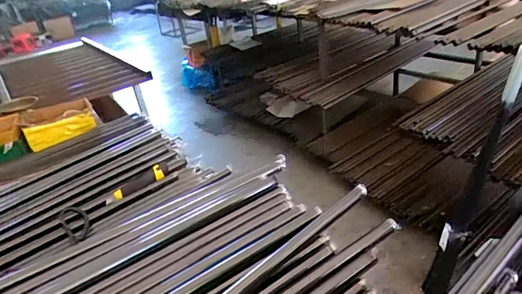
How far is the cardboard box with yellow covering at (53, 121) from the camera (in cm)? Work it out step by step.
Edge pixels: (22, 134), (92, 106)
Actual span ≈ 25.1 cm
Apparent span = sqrt((92 - 22)^2 + (134 - 106)^2) = 75 px
Focal length ≈ 350 px
Distance from the camera = focal length * actual span / apparent span = 350 * 25.1 / 75 = 117.1 cm
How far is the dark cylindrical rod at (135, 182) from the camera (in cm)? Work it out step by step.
Edge pixels: (105, 204), (168, 166)
Actual span ≈ 17.3 cm
Apparent span = sqrt((168 - 105)^2 + (204 - 166)^2) = 74 px
Distance from the camera = focal length * actual span / apparent span = 350 * 17.3 / 74 = 81.8 cm
